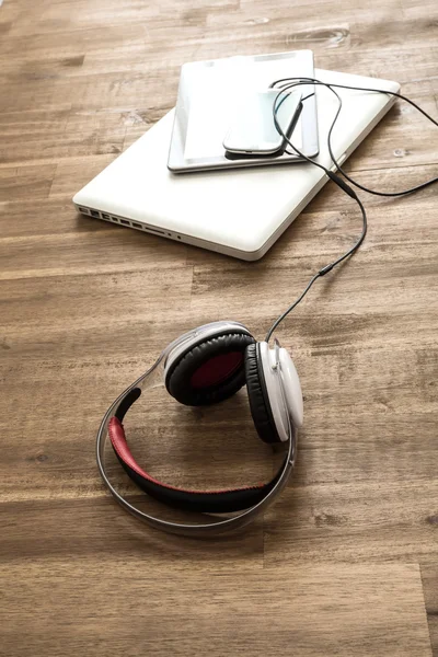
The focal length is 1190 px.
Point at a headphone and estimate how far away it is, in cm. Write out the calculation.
Pixel: (209, 384)
Edge pixels: (157, 525), (255, 341)
Size in pixels = √((255 − 157)² + (525 − 341)²) = 208 px
True size ≈ 18.5 cm
Distance = focal length × true size / size in pixels = 1190 × 18.5 / 208 = 105.8 cm
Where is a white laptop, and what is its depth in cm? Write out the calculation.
Pixel: (231, 192)
Edge pixels: (84, 214), (393, 100)
Size in pixels = √((393 − 84)² + (214 − 100)²) = 329 px
True size ≈ 36.2 cm
Distance = focal length × true size / size in pixels = 1190 × 36.2 / 329 = 130.9 cm
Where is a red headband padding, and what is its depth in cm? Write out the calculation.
Pixel: (181, 494)
Edge pixels: (115, 452), (249, 507)
Size in pixels = √((249 − 115)² + (507 − 452)²) = 145 px
True size ≈ 12.6 cm
Distance = focal length × true size / size in pixels = 1190 × 12.6 / 145 = 103.4 cm
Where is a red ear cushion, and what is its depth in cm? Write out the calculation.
Pixel: (258, 396)
Edge pixels: (249, 346), (269, 442)
Size in pixels = √((269 − 249)² + (442 − 346)²) = 98 px
True size ≈ 8.5 cm
Distance = focal length × true size / size in pixels = 1190 × 8.5 / 98 = 103.2 cm
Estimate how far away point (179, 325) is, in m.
1.211
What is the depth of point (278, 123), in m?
1.337
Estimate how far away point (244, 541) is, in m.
1.027
